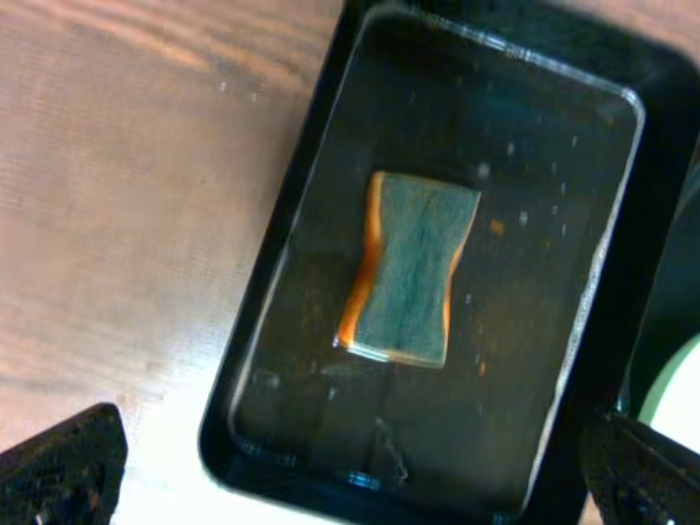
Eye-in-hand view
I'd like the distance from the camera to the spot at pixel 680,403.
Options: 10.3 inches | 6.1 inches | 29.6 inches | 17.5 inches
10.3 inches
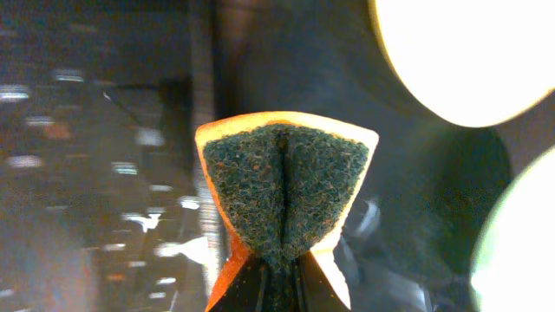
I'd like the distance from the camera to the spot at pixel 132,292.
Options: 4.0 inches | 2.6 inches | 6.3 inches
6.3 inches
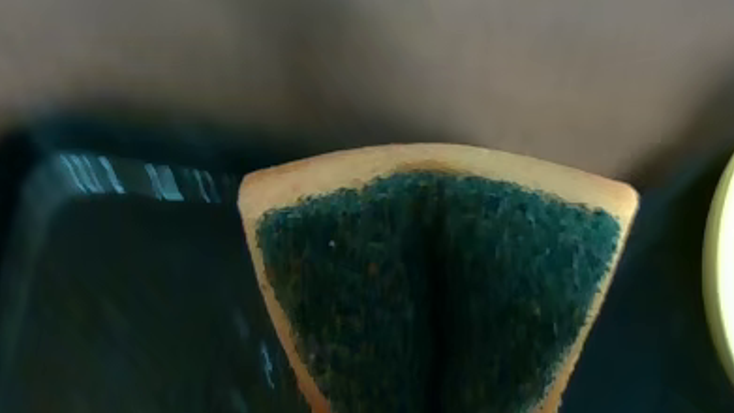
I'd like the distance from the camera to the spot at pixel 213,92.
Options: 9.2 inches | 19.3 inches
9.2 inches
